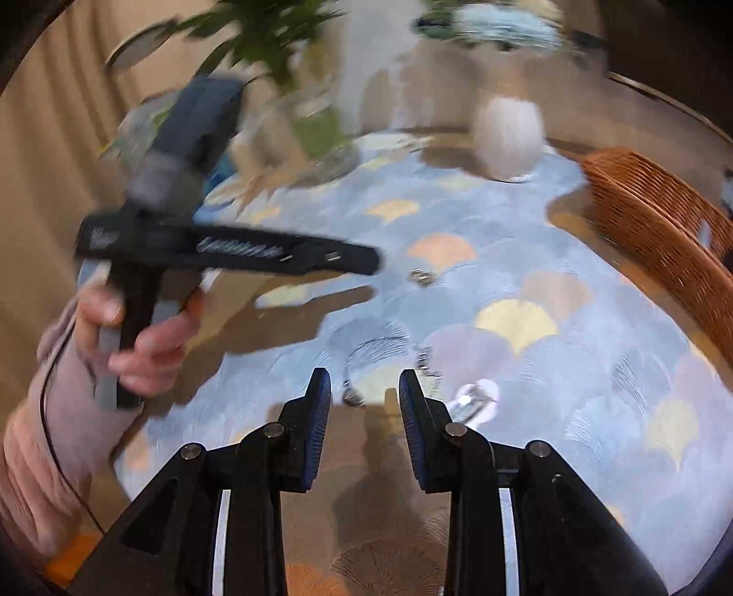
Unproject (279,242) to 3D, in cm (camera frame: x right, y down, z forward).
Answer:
(-3.6, -2.6, 11.2)

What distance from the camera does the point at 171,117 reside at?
0.279ft

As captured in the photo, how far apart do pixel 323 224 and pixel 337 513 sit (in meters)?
0.281

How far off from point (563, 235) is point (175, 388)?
381mm

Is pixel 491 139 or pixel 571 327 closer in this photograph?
pixel 571 327

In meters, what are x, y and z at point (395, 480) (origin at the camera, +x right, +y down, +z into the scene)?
(0.016, 0.092, 0.127)

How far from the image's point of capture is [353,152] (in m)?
0.409

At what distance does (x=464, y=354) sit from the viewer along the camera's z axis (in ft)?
0.547

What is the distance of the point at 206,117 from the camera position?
0.306 ft

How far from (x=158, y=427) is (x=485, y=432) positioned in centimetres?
24.9

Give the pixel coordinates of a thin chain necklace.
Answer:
[366,361]

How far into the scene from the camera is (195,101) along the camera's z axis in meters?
0.088

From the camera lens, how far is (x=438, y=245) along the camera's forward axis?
241 mm

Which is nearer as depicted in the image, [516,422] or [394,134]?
[516,422]

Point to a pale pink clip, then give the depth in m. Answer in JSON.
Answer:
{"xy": [476, 398], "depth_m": 0.145}

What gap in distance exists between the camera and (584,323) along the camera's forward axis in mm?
153

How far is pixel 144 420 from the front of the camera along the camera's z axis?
0.604 ft

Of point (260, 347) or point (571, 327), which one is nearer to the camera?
point (571, 327)

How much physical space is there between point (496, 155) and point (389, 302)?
22.4cm
